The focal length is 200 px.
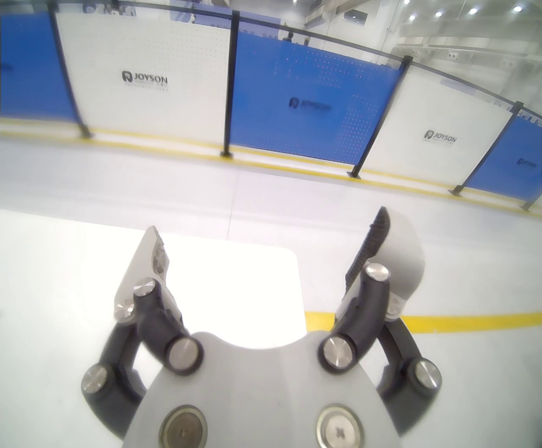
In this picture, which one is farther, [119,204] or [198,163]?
[198,163]

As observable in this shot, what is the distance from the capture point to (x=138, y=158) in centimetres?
177.7

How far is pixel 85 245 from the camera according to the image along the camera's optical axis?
40.5cm

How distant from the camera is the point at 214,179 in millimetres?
1730

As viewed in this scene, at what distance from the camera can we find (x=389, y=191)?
207.7 cm

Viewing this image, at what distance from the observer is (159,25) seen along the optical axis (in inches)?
57.31

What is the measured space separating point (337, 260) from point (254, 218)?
0.635 m

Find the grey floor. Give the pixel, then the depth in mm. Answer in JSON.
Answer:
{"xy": [296, 199], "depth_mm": 1715}

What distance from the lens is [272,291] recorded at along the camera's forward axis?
1.326 ft

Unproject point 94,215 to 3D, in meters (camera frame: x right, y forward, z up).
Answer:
(-1.108, 1.270, -0.020)

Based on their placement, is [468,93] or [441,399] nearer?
[441,399]

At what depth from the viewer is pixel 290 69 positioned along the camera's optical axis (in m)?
1.656

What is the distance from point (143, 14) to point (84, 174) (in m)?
1.287

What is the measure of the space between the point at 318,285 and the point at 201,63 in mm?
1898

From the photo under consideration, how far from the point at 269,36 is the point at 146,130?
1.413 meters

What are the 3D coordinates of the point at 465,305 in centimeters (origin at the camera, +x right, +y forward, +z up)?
(128.7, 121.0, -60.1)

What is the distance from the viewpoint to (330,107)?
184.4 centimetres

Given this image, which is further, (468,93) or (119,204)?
(468,93)
